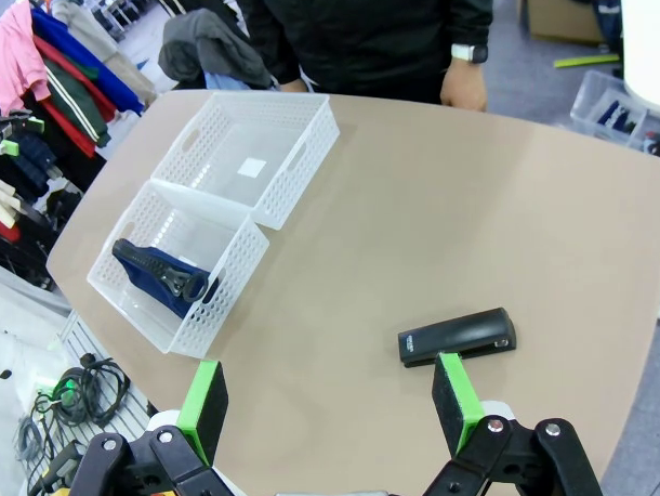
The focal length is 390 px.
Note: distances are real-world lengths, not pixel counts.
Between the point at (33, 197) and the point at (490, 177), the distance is 2037mm.
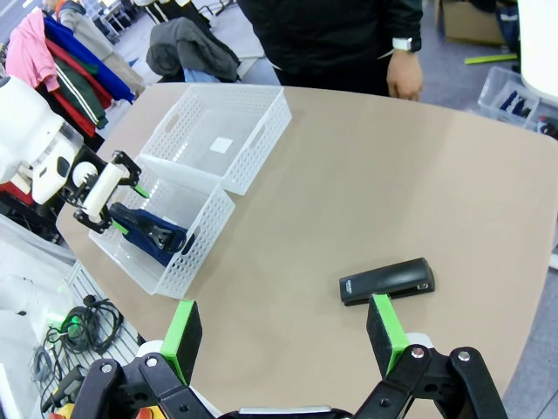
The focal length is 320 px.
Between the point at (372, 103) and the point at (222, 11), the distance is 4113mm.
